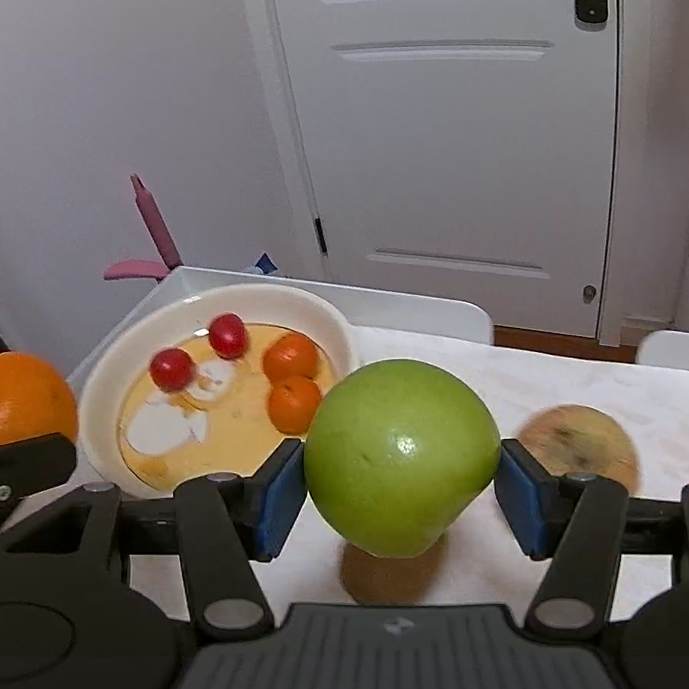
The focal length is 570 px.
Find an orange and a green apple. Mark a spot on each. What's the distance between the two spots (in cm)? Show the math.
Orange: pixel (13, 396), depth ≈ 15.5 cm
Green apple: pixel (403, 444), depth ≈ 11.6 cm
Difference in the image plane ≈ 12.9 cm
Depth difference = 15.5 - 11.6 = 3.9 cm
Total distance = √(difference in the image plane² + depth difference²) = √(12.9² + 3.9²) = 13.5 cm
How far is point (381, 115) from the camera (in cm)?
124.2
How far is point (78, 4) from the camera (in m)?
0.727
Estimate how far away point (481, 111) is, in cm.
115.3
